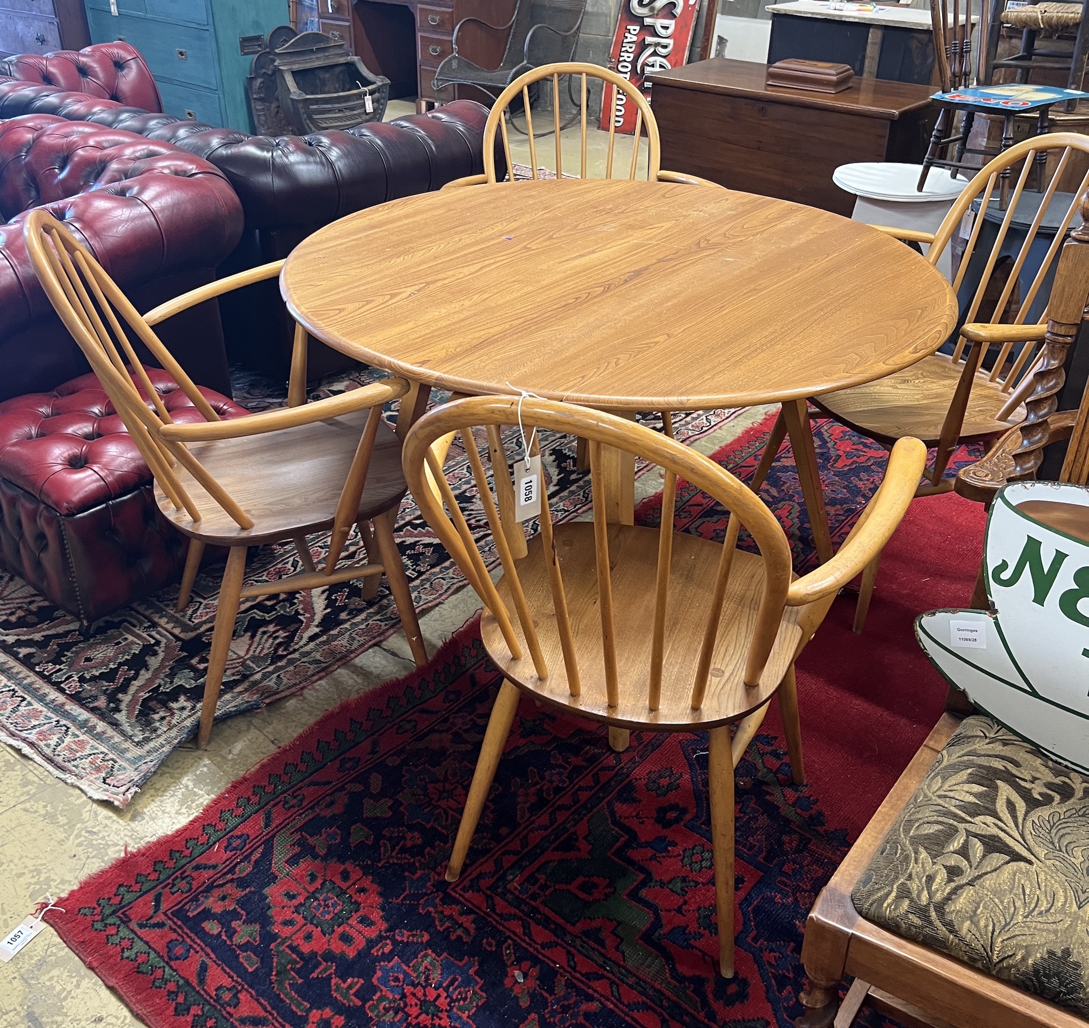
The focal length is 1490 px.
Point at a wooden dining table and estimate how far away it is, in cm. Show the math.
Location: (623, 299)
Endpoints: (280, 278), (955, 321)
Span in the image = sqrt((955 - 280)^2 + (321 - 278)^2) = 676 px
Physical span ≈ 110.2 cm
Depth = focal length * physical span / span in the image = 1490 * 110.2 / 676 = 242.9 cm
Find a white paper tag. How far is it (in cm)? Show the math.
Location: (527, 488)
Endpoints: (525, 521), (530, 458)
Span in the image = sqrt((530 - 525)^2 + (521 - 458)^2) = 63 px
Physical span ≈ 8.6 cm
Depth = focal length * physical span / span in the image = 1490 * 8.6 / 63 = 203.4 cm
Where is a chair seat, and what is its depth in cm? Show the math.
Location: (640, 629)
Endpoints: (487, 613), (797, 646)
Span in the image = sqrt((797 - 487)^2 + (646 - 613)^2) = 312 px
Physical span ≈ 44.9 cm
Depth = focal length * physical span / span in the image = 1490 * 44.9 / 312 = 214.4 cm
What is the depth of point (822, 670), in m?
2.714
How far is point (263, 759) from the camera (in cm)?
250.0
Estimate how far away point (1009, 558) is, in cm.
189.7
